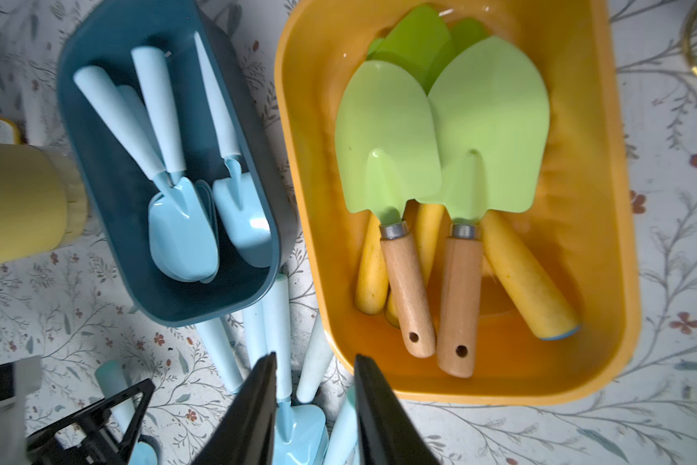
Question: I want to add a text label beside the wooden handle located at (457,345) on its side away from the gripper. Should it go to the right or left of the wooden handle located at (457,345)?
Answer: right

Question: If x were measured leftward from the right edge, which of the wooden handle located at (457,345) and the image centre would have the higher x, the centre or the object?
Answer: the centre

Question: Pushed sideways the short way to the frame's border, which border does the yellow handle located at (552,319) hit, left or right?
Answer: right

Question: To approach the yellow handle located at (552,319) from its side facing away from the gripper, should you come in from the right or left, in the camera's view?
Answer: right

